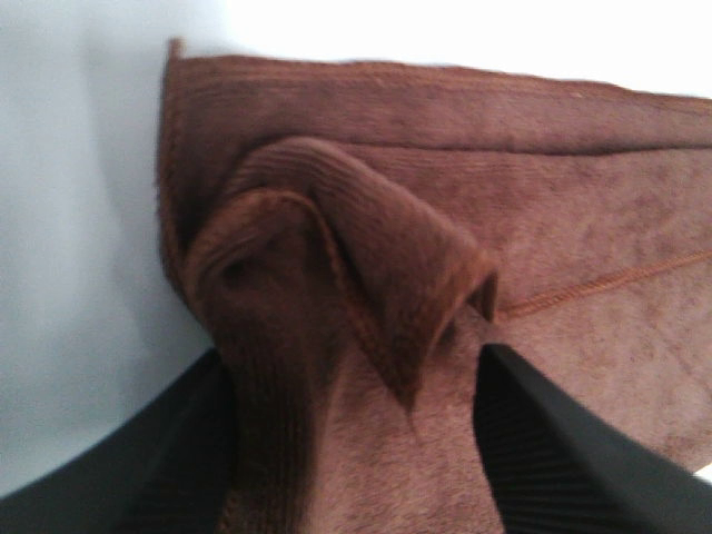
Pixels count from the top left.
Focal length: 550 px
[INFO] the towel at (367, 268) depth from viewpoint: 11.5 centimeters
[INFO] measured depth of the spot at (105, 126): 10.7 centimeters
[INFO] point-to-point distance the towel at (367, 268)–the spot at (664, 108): 14.5 centimeters
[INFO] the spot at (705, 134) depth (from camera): 21.1 centimeters
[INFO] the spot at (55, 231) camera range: 10.5 centimeters
